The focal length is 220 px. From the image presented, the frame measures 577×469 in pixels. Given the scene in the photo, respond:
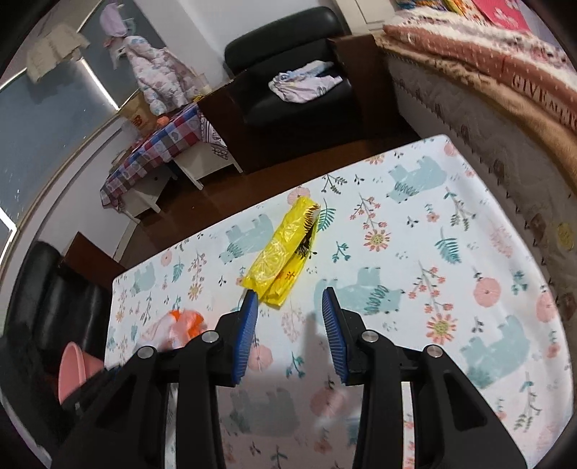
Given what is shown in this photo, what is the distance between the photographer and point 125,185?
1.348 metres

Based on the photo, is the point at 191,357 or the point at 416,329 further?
the point at 416,329

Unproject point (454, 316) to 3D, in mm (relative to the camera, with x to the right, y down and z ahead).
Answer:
(107, 51, 108)

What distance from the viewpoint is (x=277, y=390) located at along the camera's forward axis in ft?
0.425

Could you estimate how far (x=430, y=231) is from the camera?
148mm

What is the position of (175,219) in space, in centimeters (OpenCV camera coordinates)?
(-81.3, -12.8, 142.8)

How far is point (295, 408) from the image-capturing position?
0.117 m

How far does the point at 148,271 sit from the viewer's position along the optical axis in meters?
0.263

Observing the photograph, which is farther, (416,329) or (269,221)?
(269,221)

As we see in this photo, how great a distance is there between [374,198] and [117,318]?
0.380 meters

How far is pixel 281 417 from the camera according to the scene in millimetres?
116

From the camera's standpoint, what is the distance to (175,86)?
109.1 centimetres

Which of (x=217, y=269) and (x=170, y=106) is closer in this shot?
(x=217, y=269)

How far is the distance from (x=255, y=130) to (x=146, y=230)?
4.163 ft

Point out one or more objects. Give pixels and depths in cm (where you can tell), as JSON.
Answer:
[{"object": "bag", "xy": [180, 325], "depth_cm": 15.4}, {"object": "pink basin", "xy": [72, 364]}]

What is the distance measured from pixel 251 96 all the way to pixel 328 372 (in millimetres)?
1334

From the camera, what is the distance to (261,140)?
1.076 metres

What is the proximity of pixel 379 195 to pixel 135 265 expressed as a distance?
1719 mm
